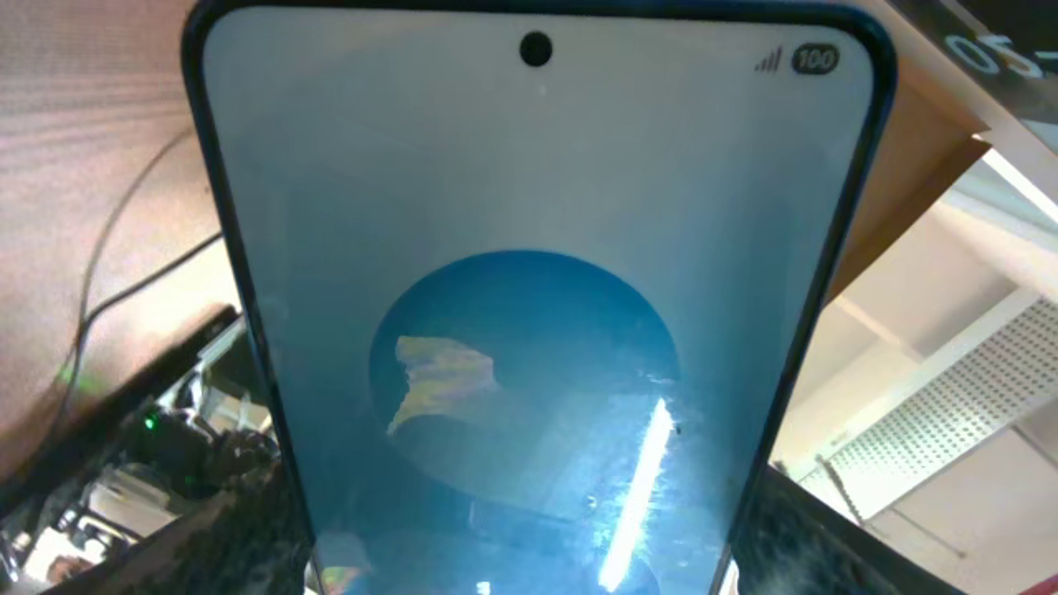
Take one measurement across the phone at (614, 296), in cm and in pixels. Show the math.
Physical span ≈ 7.7 cm
Edges: (242, 296), (822, 296)
Span in the image = 822 - 242 = 580 px
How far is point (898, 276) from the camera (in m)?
2.489
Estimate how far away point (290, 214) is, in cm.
6.6
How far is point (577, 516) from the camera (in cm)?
8.8
